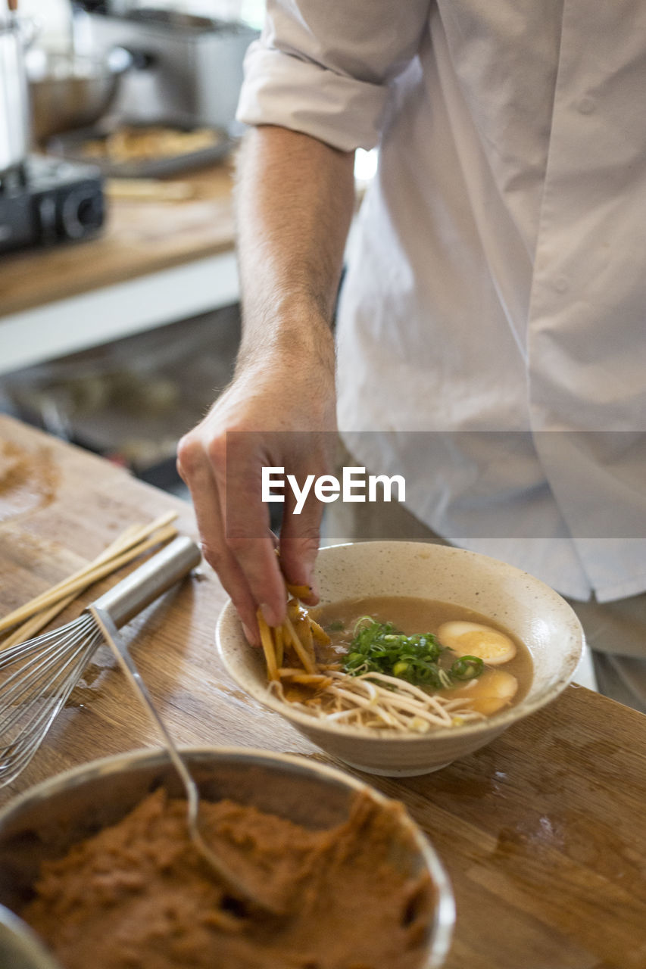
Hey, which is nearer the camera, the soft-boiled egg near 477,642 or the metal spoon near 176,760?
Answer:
metal spoon
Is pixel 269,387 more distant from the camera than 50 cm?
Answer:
Yes
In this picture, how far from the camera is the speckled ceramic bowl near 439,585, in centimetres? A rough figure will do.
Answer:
90
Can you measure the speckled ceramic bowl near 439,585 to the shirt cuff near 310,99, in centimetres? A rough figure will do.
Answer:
37
